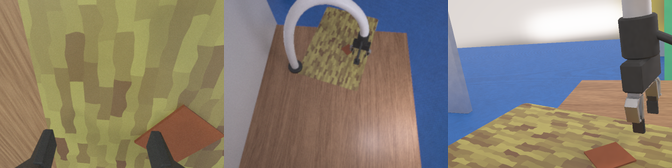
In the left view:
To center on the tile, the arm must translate right.
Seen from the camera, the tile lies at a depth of 165 mm.
